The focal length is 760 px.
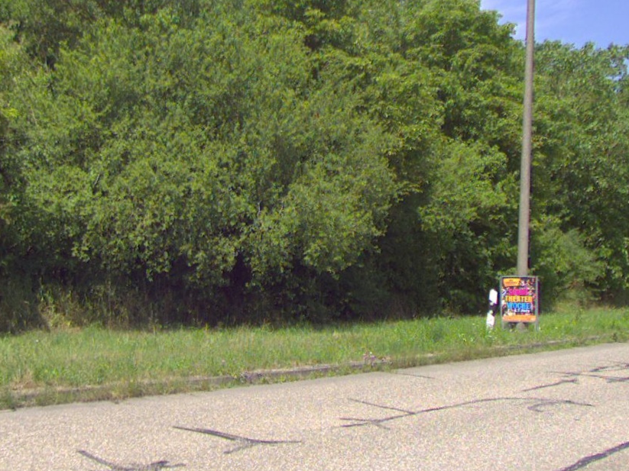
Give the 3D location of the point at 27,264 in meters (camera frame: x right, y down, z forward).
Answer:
(-5.94, 0.56, 15.02)

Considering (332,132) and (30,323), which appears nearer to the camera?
(30,323)

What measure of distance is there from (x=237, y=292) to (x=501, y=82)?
10.5m

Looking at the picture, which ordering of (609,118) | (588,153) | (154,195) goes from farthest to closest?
(609,118) → (588,153) → (154,195)

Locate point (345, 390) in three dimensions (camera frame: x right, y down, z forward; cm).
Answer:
(35, 175, 915)

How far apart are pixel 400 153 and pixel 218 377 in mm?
10851

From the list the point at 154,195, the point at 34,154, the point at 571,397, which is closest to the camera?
the point at 571,397

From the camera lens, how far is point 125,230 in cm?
1362

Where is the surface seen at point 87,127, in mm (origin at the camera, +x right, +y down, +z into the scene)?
(-4459, -2086, 14577)

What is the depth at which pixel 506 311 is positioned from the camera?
16.5 m

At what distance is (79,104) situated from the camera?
52.8ft

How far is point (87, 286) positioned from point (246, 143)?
437cm

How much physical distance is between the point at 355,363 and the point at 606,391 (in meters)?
3.01

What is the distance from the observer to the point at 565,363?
12.8m

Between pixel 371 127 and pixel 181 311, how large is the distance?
5.54m

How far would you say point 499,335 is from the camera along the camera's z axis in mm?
15048

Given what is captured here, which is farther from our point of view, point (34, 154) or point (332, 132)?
point (332, 132)

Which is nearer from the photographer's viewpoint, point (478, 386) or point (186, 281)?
point (478, 386)

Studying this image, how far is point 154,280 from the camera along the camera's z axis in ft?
55.2

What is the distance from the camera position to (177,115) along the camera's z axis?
15249 mm

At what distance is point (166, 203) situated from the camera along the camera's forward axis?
1394 cm

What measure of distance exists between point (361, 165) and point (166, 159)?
422 cm

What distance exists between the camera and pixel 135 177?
45.5ft
